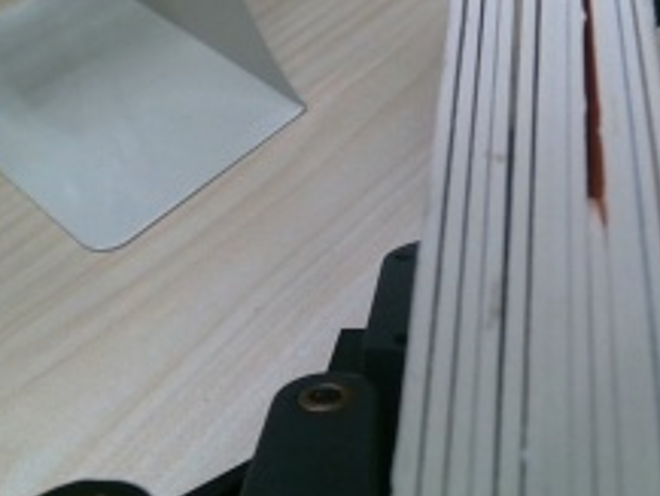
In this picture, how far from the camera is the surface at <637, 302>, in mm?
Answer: Close to 68 mm.
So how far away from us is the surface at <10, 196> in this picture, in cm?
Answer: Around 23.4 cm.
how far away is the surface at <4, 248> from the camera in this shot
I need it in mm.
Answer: It's 221 mm away.
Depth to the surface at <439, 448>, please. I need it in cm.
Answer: Estimated at 6.6 cm.
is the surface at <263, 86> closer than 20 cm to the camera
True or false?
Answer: False.
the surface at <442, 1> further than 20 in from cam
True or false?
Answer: False.
